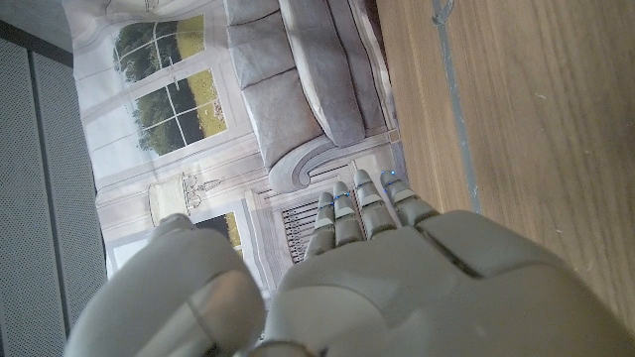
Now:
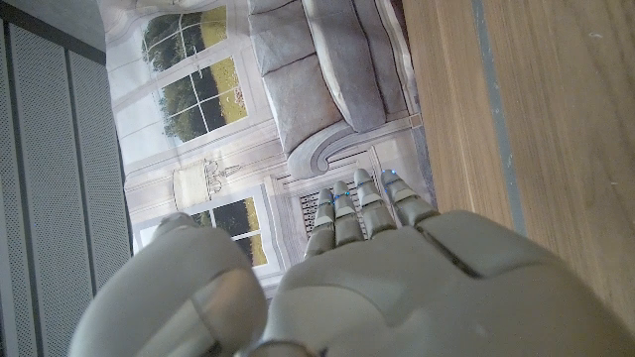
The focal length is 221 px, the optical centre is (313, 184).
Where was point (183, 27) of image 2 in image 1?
[157, 36]
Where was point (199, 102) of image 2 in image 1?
[176, 115]
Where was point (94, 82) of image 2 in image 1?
[62, 86]
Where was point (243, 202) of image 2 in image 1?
[224, 217]
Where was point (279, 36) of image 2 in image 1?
[258, 49]
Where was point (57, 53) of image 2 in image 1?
[18, 55]
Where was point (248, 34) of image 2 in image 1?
[226, 46]
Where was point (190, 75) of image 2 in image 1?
[165, 87]
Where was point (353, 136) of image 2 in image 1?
[334, 150]
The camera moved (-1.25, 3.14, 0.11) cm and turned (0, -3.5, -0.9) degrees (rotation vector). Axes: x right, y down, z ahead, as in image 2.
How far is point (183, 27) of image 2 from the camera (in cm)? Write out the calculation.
In image 1: (157, 36)
Lens distortion: small, but non-square pixels can throw off triangulation
Depth by eye ≈ 60.9 cm
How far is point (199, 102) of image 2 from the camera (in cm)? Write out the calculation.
In image 1: (176, 115)
Lens distortion: small, but non-square pixels can throw off triangulation
Depth by eye ≈ 60.2 cm
